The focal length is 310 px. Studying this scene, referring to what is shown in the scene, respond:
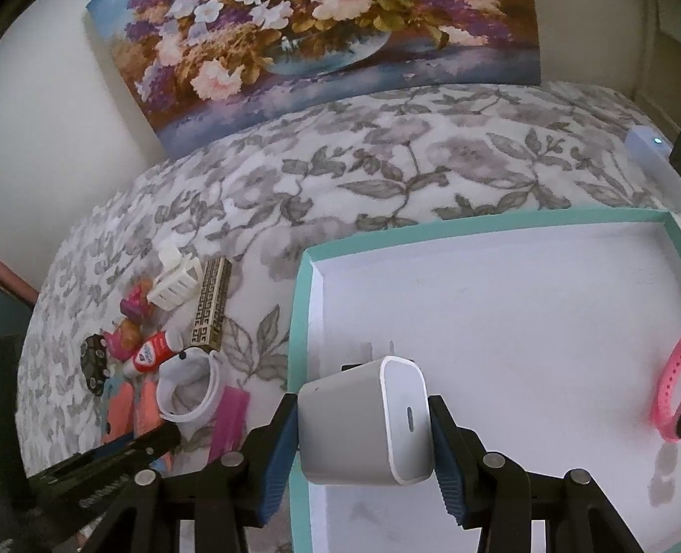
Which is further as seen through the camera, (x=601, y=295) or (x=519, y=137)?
(x=519, y=137)

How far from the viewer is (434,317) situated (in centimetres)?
17.6

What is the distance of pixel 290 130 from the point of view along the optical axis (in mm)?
359

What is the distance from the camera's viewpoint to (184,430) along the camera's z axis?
188 mm

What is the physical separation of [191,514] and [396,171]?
0.27 m

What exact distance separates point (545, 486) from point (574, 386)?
104 mm

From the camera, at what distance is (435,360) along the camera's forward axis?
16.2cm

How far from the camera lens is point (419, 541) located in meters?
0.11

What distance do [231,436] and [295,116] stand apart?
388 millimetres

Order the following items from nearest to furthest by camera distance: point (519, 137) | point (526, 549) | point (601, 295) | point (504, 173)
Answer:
point (526, 549) < point (601, 295) < point (504, 173) < point (519, 137)

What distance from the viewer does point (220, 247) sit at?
274mm

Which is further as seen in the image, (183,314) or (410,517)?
(183,314)

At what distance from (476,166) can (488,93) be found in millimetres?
166

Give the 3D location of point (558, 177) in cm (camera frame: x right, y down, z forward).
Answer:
(18.5, -9.5, 20.7)

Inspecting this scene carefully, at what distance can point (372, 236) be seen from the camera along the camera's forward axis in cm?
18.8

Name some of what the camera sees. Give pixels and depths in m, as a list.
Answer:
- teal tray [304, 319]: 0.179 m
- white charger [368, 418]: 0.084 m

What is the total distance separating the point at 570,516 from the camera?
3.9 centimetres

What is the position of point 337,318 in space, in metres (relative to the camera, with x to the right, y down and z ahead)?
(-0.002, 0.027, 0.195)
